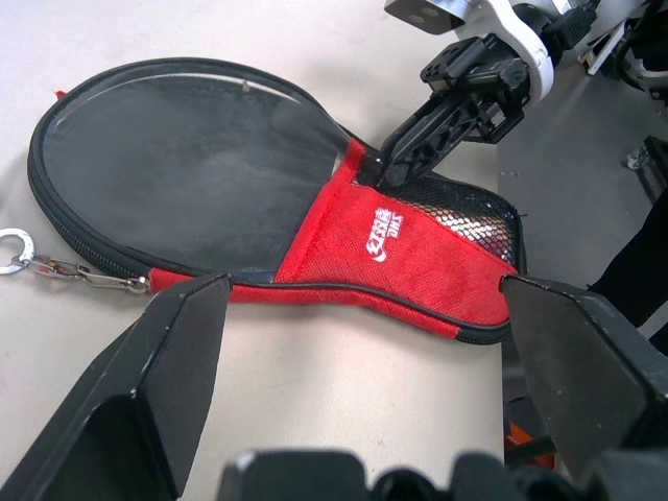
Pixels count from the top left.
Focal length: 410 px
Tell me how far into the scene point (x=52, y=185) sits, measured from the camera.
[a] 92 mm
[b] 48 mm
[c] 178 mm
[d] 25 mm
[c] 178 mm
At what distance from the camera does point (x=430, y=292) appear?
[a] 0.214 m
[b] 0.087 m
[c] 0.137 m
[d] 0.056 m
[a] 0.214 m
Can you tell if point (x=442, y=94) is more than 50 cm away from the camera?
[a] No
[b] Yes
[a] No
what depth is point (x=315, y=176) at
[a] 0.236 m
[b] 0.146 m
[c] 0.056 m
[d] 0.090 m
[a] 0.236 m
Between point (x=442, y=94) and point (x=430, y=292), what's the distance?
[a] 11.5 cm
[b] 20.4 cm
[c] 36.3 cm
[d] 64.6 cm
[a] 11.5 cm
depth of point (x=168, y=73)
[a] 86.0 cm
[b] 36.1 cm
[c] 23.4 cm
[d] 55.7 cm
[c] 23.4 cm
